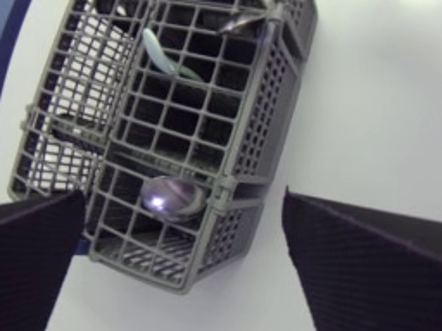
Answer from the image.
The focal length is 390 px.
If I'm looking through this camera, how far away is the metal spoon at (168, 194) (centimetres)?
18.9

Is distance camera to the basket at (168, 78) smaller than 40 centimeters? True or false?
true

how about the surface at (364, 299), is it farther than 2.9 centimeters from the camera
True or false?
true

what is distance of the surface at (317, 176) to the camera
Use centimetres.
29.5

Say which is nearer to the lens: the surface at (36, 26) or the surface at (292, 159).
surface at (292, 159)

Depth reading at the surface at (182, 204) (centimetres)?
18.9

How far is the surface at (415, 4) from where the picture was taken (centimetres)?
27.3

